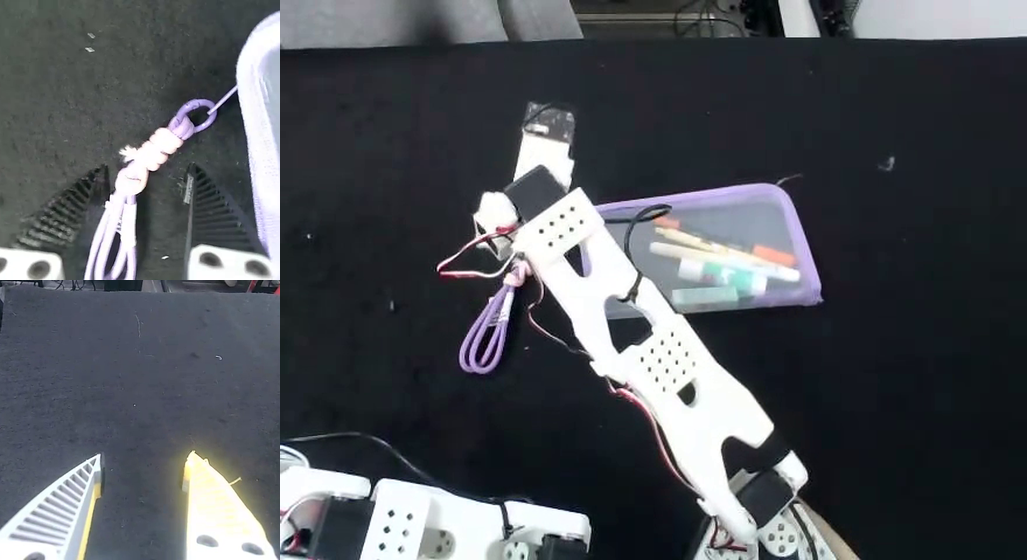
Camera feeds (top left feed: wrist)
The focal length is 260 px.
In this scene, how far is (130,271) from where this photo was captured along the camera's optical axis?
19.6 cm

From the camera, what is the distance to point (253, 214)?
0.165 meters

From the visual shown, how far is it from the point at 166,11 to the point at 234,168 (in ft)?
0.315

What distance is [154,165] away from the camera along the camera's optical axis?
16.6 cm

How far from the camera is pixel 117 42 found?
0.488ft

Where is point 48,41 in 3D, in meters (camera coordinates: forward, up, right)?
(0.157, 0.059, -0.055)

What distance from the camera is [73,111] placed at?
0.168 meters

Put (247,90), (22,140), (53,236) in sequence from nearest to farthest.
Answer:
1. (53,236)
2. (247,90)
3. (22,140)

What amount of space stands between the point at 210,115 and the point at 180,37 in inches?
1.82

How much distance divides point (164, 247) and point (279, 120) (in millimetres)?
112

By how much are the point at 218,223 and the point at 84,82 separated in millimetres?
111

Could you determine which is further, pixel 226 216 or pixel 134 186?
pixel 134 186

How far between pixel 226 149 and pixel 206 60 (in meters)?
0.052

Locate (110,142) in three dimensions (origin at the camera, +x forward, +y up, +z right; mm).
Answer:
(168, -2, -19)

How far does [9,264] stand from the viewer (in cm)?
7.2

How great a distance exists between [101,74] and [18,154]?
0.289 ft

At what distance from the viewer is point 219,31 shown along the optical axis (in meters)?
0.136

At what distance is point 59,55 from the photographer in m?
0.158

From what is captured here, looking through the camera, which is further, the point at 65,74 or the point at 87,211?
the point at 65,74

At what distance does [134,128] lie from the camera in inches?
6.38

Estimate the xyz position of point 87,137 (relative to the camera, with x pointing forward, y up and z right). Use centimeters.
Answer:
(17.1, 0.1, -3.5)

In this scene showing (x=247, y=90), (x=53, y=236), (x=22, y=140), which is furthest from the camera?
(x=22, y=140)

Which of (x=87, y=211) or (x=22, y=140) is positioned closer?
(x=87, y=211)
